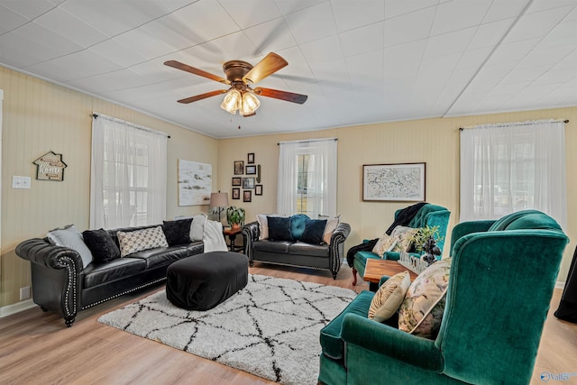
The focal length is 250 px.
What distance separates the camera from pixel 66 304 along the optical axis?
2.27 m

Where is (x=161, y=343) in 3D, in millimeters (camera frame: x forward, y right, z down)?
(2074, -1059, 1267)

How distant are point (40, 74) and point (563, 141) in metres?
6.47

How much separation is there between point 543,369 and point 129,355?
10.2 feet

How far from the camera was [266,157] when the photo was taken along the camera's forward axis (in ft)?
17.1

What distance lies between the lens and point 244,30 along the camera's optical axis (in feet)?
6.31

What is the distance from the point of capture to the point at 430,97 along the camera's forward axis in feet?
10.6

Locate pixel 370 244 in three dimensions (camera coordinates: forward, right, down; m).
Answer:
(3.49, 1.16, 0.74)

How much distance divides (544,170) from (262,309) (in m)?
4.17

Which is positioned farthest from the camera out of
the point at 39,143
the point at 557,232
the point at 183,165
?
the point at 183,165

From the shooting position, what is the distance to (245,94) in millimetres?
2389

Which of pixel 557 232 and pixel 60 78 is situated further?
pixel 60 78

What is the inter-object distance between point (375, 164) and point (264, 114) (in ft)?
6.85

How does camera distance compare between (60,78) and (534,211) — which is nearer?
(534,211)

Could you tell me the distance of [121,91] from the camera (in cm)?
315

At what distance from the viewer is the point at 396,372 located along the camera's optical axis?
3.72 feet

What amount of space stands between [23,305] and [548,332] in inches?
208

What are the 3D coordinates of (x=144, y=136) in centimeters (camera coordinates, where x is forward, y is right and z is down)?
(391, -227, -88)

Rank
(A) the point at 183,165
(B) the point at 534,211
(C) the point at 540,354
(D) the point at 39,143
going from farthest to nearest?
(A) the point at 183,165 > (D) the point at 39,143 > (C) the point at 540,354 > (B) the point at 534,211

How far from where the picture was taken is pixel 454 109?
142 inches

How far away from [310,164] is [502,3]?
3.39 metres

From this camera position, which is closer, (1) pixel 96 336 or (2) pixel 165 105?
(1) pixel 96 336

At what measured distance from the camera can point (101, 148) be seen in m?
3.34
